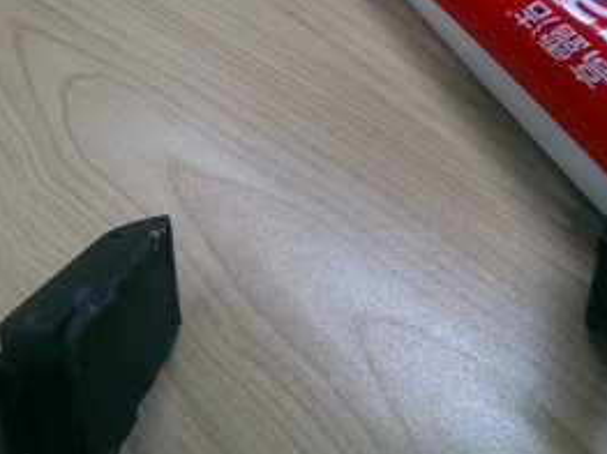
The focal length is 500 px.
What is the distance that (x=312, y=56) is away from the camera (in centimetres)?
13.5

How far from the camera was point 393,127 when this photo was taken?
0.123 meters

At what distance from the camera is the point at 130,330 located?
0.075 metres

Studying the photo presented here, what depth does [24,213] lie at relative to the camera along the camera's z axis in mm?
119

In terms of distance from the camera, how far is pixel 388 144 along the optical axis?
0.121 metres

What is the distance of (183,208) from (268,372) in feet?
0.139

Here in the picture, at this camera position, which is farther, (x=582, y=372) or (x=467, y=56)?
(x=467, y=56)

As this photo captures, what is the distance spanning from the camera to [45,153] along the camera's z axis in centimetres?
12.6

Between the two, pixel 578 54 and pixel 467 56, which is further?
pixel 467 56

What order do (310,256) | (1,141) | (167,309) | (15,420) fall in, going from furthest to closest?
(1,141), (310,256), (167,309), (15,420)

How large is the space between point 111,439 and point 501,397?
67 mm

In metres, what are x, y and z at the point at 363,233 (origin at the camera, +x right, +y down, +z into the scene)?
(0.013, 0.001, 0.111)

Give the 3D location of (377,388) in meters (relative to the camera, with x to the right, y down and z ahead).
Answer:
(0.014, 0.031, 0.096)

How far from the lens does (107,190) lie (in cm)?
12.0

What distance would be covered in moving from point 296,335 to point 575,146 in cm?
6.7

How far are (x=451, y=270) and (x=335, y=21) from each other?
0.080 metres

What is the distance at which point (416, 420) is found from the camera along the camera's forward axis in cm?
9.3

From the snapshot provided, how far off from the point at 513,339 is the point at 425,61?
0.076 meters

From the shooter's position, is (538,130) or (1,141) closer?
(538,130)

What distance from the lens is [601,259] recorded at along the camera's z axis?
0.255 ft

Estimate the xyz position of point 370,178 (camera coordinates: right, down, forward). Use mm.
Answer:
(16, -11, 117)

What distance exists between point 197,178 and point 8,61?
69 mm

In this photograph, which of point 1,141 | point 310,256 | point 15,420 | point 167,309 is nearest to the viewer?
point 15,420
